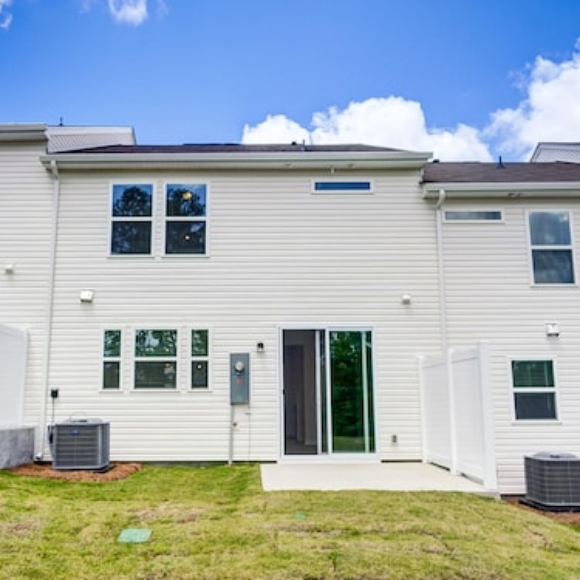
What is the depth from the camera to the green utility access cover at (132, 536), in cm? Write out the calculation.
Opposite edges: (118, 535), (151, 535)
True span across the line of sight ≈ 27.7 cm
Apparent span = 151 - 118 = 33 px
Focal length ≈ 490 px
Depth = focal length * true span / apparent span = 490 * 27.7 / 33 = 411.3 cm
